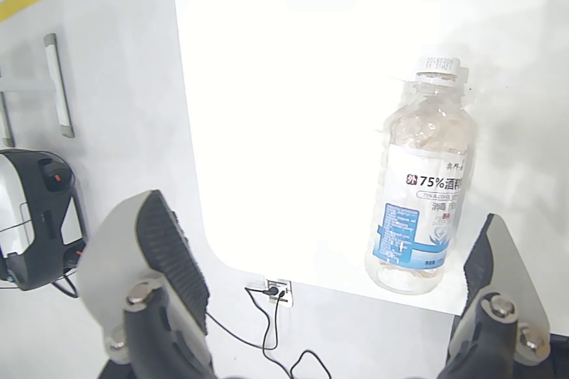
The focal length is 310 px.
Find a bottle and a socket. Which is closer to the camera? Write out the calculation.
Bottle: pixel (429, 135), depth ≈ 21.2 cm
Socket: pixel (288, 290), depth ≈ 113.1 cm
Comparison: 21.2 < 113.1
Closer: bottle
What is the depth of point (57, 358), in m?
2.176
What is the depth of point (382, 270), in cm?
25.0
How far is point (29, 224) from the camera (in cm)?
134.3
